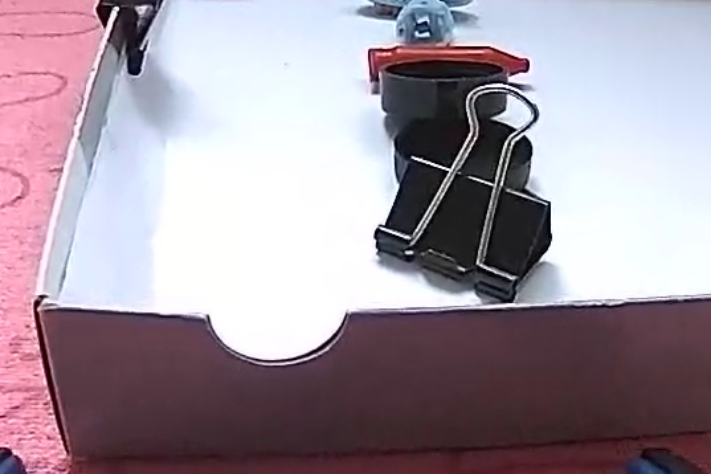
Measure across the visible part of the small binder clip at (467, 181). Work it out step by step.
True span ≈ 3.3 cm
Endpoints: (415, 157), (550, 219)
Span in pixels = √((550 - 415)² + (219 - 157)²) = 149 px
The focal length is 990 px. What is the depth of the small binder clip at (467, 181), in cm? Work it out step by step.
Distance = focal length × true span / span in pixels = 990 × 3.3 / 149 = 21.9 cm
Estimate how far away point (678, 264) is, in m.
0.214
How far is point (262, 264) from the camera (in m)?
0.208
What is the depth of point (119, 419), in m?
0.157
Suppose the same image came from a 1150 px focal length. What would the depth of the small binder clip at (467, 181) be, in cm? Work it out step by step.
Distance = focal length × true span / span in pixels = 1150 × 3.3 / 149 = 25.5 cm
